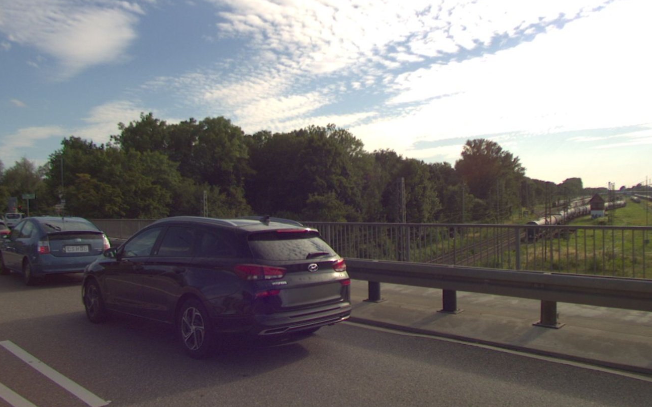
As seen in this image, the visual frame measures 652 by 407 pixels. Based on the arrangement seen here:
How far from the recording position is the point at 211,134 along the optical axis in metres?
79.4

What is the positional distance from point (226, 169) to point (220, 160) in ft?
7.46

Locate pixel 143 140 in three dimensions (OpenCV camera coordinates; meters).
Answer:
(-27.65, -9.21, 75.23)

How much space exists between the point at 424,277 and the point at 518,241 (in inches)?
117

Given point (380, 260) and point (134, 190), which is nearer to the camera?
point (380, 260)

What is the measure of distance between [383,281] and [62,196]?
214ft

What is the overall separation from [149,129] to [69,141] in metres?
12.3

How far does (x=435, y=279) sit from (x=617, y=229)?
340 centimetres

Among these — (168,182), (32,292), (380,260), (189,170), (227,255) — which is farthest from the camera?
(189,170)

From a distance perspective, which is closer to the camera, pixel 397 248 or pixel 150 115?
pixel 397 248

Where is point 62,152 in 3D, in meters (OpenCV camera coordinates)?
(-41.44, -7.72, 77.58)

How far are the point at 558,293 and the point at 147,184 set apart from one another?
5684cm

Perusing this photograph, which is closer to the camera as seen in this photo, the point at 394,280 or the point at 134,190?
the point at 394,280

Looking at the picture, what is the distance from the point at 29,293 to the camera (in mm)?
9918

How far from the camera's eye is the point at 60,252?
10.4 m

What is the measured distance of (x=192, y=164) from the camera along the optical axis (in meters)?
78.7

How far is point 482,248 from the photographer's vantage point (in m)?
9.50

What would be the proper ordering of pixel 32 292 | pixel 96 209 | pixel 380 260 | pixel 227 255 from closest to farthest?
pixel 227 255 < pixel 380 260 < pixel 32 292 < pixel 96 209

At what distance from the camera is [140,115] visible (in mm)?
78568

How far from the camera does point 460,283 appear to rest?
21.4 feet

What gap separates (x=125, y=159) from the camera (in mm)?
65252

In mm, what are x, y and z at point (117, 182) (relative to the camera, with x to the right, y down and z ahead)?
(-24948, -2442, 59320)

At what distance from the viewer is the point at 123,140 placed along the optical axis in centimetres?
7893
